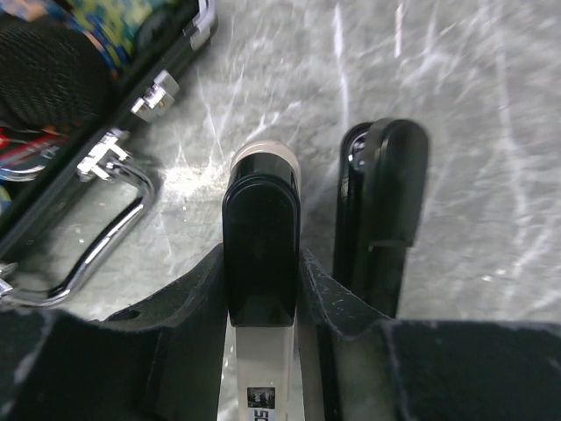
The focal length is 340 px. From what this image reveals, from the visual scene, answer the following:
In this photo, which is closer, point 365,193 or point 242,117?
point 365,193

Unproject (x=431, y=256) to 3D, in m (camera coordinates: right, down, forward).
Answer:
(0.103, 0.030, 0.231)

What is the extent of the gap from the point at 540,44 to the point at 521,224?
121mm

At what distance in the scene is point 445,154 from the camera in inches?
8.95

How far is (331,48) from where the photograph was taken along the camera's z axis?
0.718 ft

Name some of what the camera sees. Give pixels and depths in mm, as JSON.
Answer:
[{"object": "beige stapler", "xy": [262, 373], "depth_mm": 150}, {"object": "black stapler", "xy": [386, 193], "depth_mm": 168}]

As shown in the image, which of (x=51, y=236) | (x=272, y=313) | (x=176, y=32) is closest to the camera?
(x=272, y=313)

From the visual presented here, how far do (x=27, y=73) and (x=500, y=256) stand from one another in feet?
0.941

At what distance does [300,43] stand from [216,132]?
7.8cm

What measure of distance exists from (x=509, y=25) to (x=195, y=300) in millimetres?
266

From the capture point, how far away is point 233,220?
12.0 centimetres

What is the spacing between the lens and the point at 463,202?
0.230 metres

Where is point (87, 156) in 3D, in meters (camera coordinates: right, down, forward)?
(-0.100, -0.029, 0.178)

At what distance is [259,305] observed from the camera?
0.134m

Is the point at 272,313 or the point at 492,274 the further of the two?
the point at 492,274

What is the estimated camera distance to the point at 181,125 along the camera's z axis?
0.707 ft

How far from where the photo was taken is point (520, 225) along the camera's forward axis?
0.765ft

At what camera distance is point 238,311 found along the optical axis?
135 millimetres
